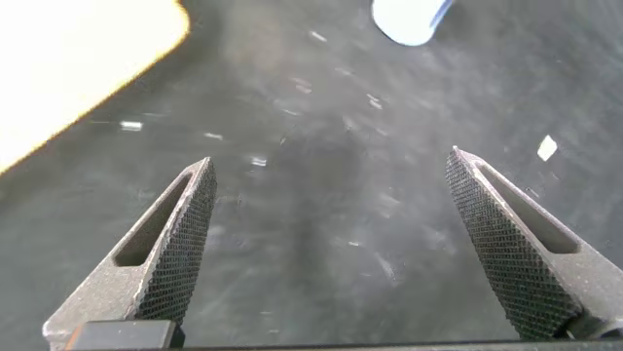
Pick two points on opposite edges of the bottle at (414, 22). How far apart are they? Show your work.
Real size ~ 5.3 cm
Edge pixels: (374, 22), (439, 22)
Size in the image = 439 - 374 = 65 px
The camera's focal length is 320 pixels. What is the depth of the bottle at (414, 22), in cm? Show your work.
Depth = focal length * real size / size in the image = 320 * 5.3 / 65 = 26.1 cm
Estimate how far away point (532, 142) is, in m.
0.25
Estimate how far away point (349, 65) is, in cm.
25.3
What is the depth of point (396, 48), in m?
0.26
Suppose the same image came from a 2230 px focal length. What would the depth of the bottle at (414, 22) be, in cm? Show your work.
Depth = focal length * real size / size in the image = 2230 * 5.3 / 65 = 181.8 cm
